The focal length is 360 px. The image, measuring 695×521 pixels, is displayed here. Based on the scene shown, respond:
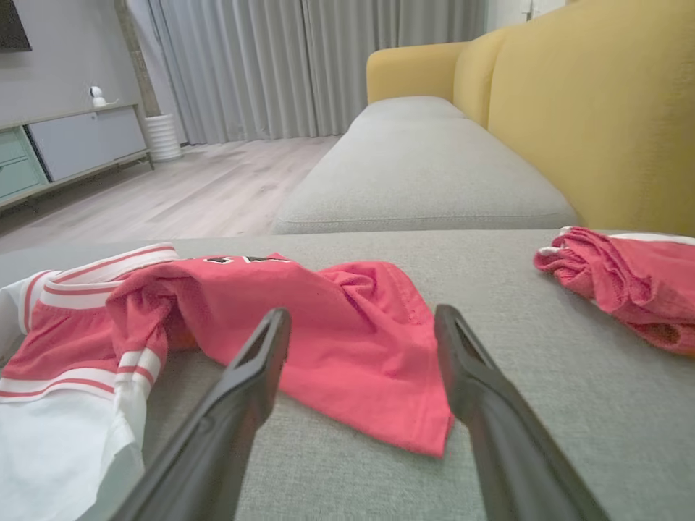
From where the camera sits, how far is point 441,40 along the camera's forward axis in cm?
322.7

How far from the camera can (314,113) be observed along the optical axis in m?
3.67

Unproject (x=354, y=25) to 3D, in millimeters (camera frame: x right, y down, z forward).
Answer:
(63, -2073, 3279)

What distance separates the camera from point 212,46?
11.622ft

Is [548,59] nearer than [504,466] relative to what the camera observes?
No

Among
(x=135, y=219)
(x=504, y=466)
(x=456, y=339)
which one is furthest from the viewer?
(x=135, y=219)

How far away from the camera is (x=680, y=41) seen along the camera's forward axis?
1.394ft

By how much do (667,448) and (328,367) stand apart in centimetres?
18.8

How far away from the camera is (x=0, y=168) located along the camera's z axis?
5.950 feet

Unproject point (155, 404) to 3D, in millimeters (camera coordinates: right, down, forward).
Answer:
(-123, 92, 222)

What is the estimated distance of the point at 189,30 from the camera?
11.491 ft

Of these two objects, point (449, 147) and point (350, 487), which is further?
point (449, 147)

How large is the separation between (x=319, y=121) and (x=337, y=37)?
2.388 feet

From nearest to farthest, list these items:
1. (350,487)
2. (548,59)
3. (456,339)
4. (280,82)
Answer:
(456,339)
(350,487)
(548,59)
(280,82)

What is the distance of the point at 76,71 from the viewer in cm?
260.0

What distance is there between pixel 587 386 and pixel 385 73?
2.78 metres

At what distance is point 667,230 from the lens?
0.49m

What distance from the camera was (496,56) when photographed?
1398 millimetres

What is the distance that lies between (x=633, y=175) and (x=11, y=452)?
0.73 meters

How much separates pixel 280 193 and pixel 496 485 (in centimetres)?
204.1

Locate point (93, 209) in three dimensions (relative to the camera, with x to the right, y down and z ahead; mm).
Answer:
(-1463, -292, 2086)

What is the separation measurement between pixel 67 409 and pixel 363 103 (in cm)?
371.8

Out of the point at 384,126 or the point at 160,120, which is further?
the point at 160,120
